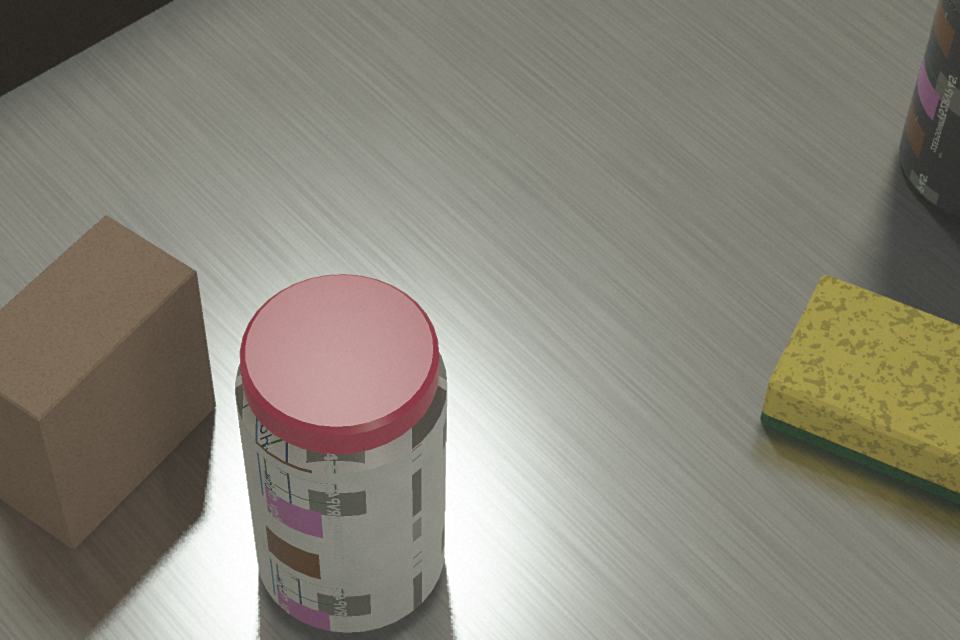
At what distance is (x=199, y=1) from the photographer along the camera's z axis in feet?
3.13

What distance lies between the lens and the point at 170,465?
2.619ft

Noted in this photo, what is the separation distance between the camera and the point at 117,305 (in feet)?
2.41

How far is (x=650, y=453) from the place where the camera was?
0.81 m

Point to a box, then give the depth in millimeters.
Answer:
(98,378), 724 millimeters

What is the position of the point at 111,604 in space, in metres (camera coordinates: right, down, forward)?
(-0.138, 0.106, 0.761)

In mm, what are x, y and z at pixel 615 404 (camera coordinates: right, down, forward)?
(55, 34, 820)

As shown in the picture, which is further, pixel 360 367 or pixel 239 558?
pixel 239 558

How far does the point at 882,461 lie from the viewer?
79.6cm

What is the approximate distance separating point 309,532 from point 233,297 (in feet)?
0.59

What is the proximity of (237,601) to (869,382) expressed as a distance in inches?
10.16

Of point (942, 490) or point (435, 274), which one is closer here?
point (942, 490)

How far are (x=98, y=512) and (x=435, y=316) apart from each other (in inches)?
6.41

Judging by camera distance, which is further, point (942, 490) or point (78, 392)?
point (942, 490)

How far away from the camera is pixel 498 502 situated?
0.79m

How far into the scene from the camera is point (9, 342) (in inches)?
28.47

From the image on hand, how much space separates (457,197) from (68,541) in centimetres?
23.0

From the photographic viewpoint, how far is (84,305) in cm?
73.4
